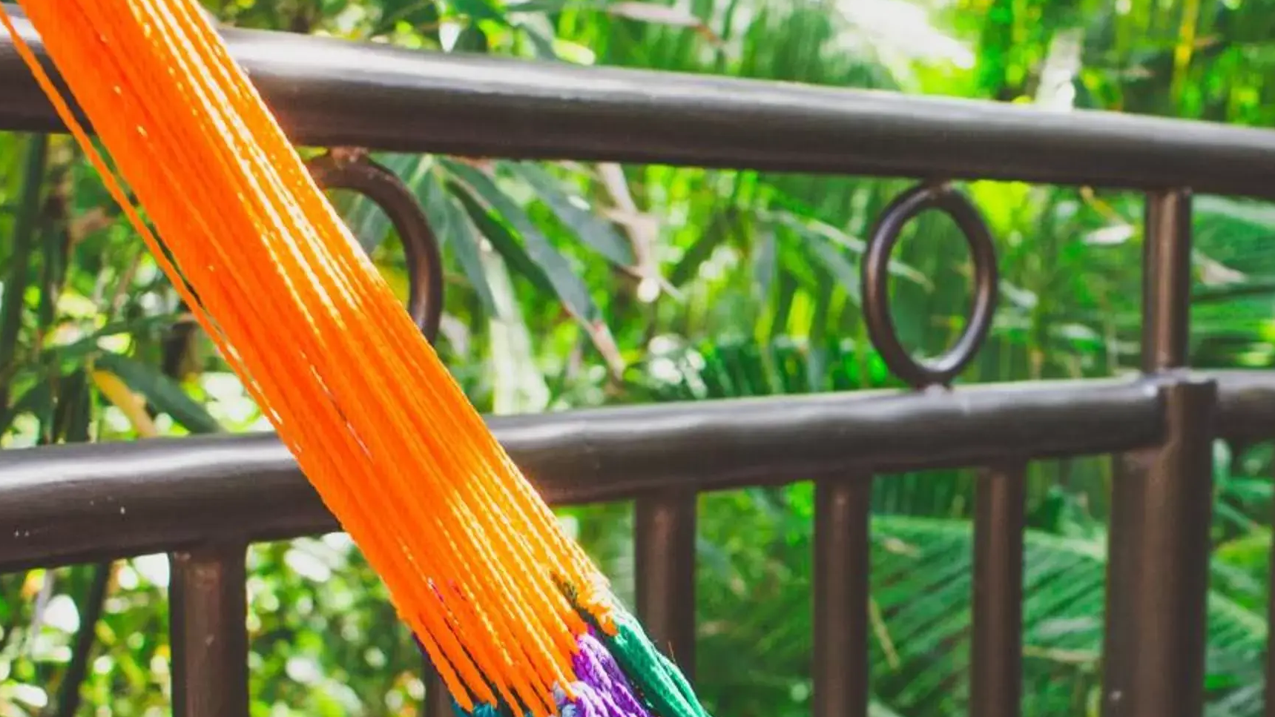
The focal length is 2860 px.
**Which one is deeper in the image, the circular metal ring decoration at pixel (884,284) or the spot at (201,618)? Answer in a sentence.**
In terms of distance to the camera, between the spot at (201,618) and the circular metal ring decoration at pixel (884,284) the larger belongs to the circular metal ring decoration at pixel (884,284).

**So how far away from us is the railing post at pixel (1155,612) in this picture? Round it. Answer in a sentence.**
The railing post at pixel (1155,612) appears at a camera distance of 1.8 metres.

**I'd like the distance from the camera to the spot at (358,431). Round it. Answer in a sentence.**
The distance between the lens and the spot at (358,431) is 1.3 metres.

**The spot at (340,462) nearer to the lens than the green leaf at pixel (535,255)?**
Yes.

**How far does the spot at (46,501) lie from the point of view of this shot? Round it. Answer in a sentence.**
The spot at (46,501) is at a depth of 1.4 metres.

**Say how far the green leaf at pixel (535,255) is from the railing post at pixel (1155,612). Round it. Answer in a sentence.**
The distance of the green leaf at pixel (535,255) from the railing post at pixel (1155,612) is about 0.5 metres.

